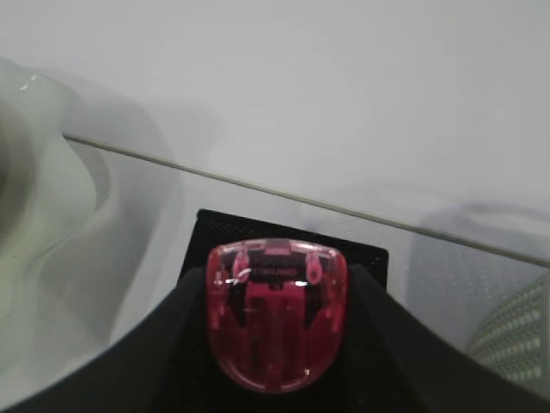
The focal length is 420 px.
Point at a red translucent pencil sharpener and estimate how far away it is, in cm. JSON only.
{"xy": [277, 314], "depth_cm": 10.3}
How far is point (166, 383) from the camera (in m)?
0.077
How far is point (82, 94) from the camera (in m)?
0.306
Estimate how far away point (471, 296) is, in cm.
26.4
